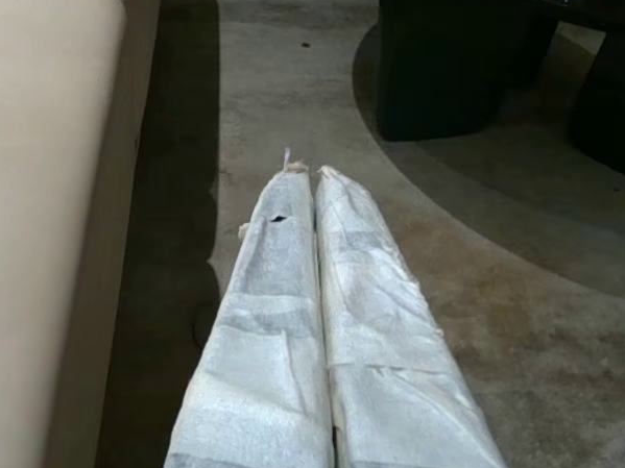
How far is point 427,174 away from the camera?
4.072 ft

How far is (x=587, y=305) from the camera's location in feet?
3.49

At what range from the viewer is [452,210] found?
3.886ft

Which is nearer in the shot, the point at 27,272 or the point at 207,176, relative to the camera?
the point at 27,272

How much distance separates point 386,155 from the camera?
1267 mm

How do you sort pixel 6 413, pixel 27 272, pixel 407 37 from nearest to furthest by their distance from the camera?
pixel 6 413
pixel 27 272
pixel 407 37

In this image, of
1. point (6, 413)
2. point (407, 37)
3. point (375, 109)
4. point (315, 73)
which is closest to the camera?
point (6, 413)

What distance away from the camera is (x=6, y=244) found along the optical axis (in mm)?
417

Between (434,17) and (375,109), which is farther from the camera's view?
(375,109)

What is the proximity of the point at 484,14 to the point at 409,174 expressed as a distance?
0.29 meters

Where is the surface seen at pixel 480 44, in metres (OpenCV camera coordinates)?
(0.280, -0.322, 1.172)

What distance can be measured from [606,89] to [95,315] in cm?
106.1

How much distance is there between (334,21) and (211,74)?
0.39 m

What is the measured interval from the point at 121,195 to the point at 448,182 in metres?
0.70

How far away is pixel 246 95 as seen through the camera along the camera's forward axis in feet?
4.44

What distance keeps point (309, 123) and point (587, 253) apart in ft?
1.78

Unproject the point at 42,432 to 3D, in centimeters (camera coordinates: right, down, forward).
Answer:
(-14.1, 10.3, 33.9)

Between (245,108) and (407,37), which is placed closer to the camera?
(407,37)

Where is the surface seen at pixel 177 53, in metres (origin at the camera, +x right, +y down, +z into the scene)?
(-0.296, -0.392, 1.444)

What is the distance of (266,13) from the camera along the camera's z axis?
1.61 metres

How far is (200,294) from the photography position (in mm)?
979

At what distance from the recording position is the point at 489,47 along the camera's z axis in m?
1.18

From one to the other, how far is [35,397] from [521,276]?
879 mm
